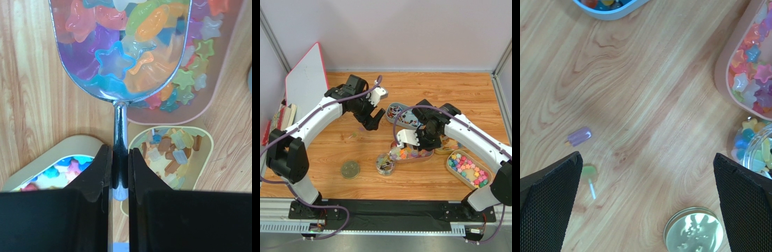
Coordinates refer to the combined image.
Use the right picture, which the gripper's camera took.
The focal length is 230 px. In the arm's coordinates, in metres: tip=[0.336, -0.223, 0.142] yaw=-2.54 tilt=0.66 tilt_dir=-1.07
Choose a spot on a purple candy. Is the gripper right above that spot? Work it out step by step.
Purple candy: at (578, 136)
Where the gripper would land: (640, 119)
Offset right in the image: about -0.073 m
Offset up in the image: about -0.019 m
Image right, in the arm's axes = (cos(yaw), sin(yaw)) = (cos(-2.54), sin(-2.54)) = (-0.824, -0.566)
Image up, in the arm's axes = (-sin(yaw), cos(yaw)) = (0.566, -0.824)
Move = offset right * image right + offset up * image up = -0.073 * (-0.824, -0.566) + (-0.019) * (0.566, -0.824) = (0.049, 0.057) m
Target = tip + move = (0.336, -0.223) + (0.049, 0.057) = (0.385, -0.166) m
Distance to move = sqrt(0.049^2 + 0.057^2) = 0.075 m
Lined up (within 0.02 m)? 0.075 >= 0.02, so no
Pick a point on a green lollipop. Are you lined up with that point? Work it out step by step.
Green lollipop: at (589, 173)
Where the gripper would land: (640, 119)
Offset right in the image: about -0.064 m
Offset up in the image: about -0.068 m
Image right, in the arm's axes = (cos(yaw), sin(yaw)) = (cos(-2.54), sin(-2.54)) = (-0.824, -0.566)
Image up, in the arm's axes = (-sin(yaw), cos(yaw)) = (0.566, -0.824)
Move = offset right * image right + offset up * image up = -0.064 * (-0.824, -0.566) + (-0.068) * (0.566, -0.824) = (0.014, 0.092) m
Target = tip + move = (0.336, -0.223) + (0.014, 0.092) = (0.350, -0.131) m
Distance to move = sqrt(0.014^2 + 0.092^2) = 0.093 m
Lined up (within 0.02 m)? 0.093 >= 0.02, so no
